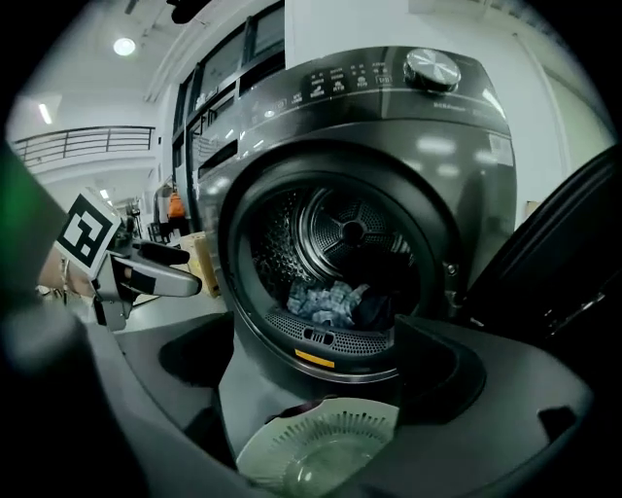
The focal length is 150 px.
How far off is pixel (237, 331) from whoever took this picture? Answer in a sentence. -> The distance between the lens and pixel (237, 331) is 0.414 meters.
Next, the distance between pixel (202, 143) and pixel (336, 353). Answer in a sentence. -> The distance from pixel (202, 143) to pixel (336, 353) is 0.578 meters.
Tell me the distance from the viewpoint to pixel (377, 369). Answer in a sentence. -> Pixel (377, 369) appears at a camera distance of 0.227 meters.
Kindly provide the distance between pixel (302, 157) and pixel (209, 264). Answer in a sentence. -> The real-world distance between pixel (302, 157) and pixel (209, 264) is approximately 1.133 meters.
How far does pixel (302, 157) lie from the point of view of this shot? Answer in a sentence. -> Looking through the camera, pixel (302, 157) is about 0.170 meters away.
